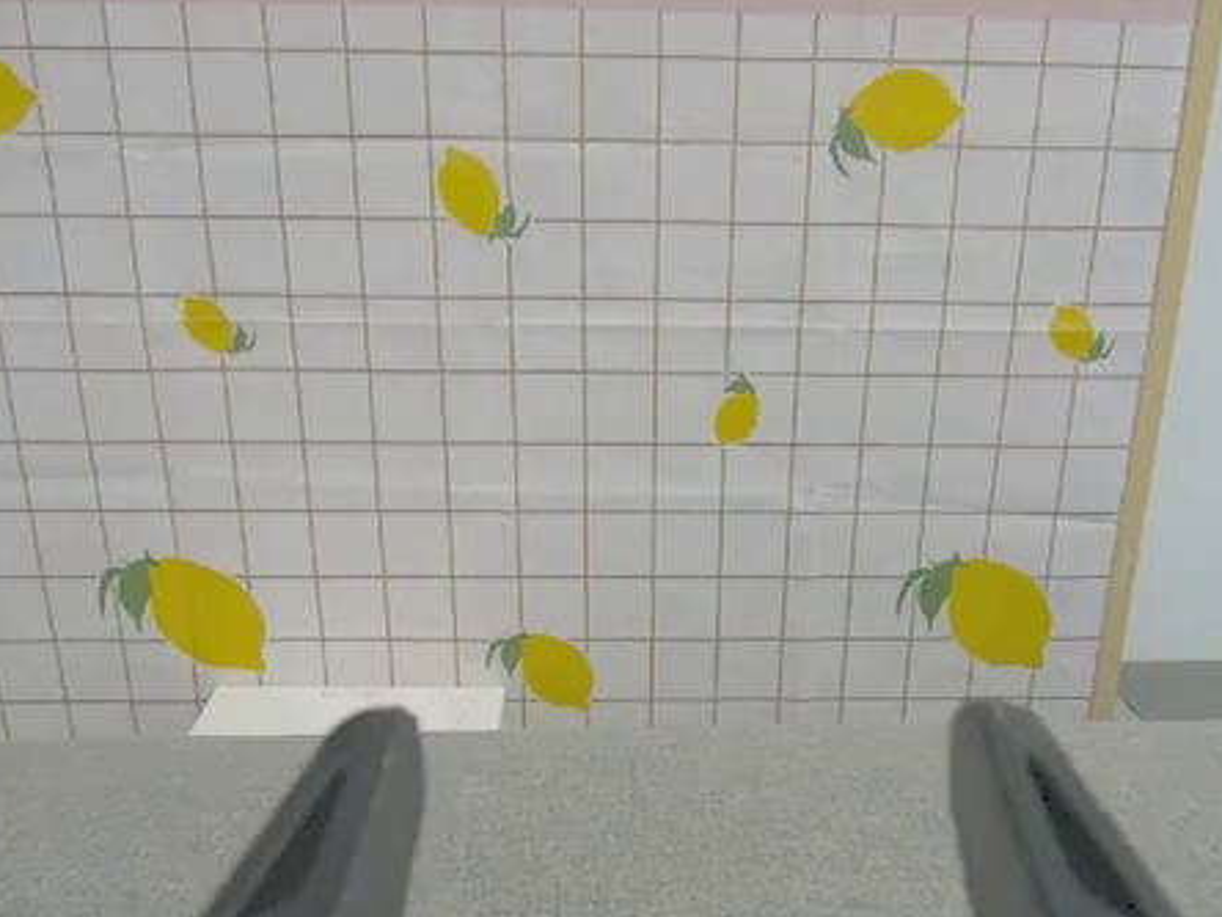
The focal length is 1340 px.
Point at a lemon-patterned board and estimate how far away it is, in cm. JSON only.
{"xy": [970, 587], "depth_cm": 100.4}
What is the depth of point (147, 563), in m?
0.981
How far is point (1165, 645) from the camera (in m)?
1.227
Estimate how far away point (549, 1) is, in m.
0.834
